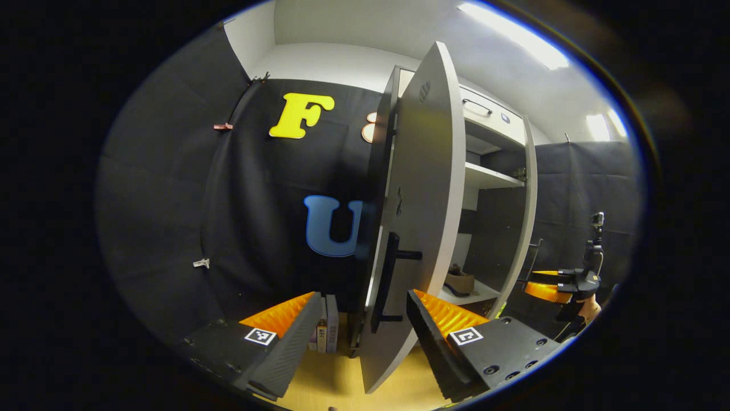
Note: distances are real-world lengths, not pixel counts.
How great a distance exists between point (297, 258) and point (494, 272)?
0.868 metres

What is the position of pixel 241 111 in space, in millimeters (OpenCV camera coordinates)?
(-631, -563, 649)

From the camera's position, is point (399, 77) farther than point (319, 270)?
No

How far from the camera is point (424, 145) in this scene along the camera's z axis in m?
0.217

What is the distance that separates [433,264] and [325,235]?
0.765 m

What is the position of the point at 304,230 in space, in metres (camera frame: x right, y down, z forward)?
(-0.286, 0.123, 0.829)

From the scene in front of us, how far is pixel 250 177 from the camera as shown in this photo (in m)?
0.701

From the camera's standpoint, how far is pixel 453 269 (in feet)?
1.896

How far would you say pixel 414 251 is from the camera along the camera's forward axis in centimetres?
18.6

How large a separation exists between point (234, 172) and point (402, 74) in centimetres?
81.4

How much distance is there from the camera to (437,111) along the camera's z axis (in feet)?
0.574

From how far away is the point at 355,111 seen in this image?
90.4 cm

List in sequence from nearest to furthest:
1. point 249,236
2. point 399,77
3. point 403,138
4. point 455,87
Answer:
point 455,87
point 403,138
point 399,77
point 249,236

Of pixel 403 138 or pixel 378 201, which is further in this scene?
pixel 378 201

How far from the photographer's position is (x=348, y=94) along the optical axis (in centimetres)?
89.0

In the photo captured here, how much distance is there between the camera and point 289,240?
0.799 metres

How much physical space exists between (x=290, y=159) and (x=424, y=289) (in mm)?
833

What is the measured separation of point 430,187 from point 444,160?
41 millimetres

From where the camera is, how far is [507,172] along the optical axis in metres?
0.532

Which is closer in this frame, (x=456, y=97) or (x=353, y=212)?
(x=456, y=97)

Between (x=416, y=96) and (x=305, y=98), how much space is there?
821 mm

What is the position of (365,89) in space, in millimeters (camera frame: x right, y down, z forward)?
(6, -838, 910)

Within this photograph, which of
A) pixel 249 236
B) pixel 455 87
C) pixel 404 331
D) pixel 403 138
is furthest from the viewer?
pixel 249 236
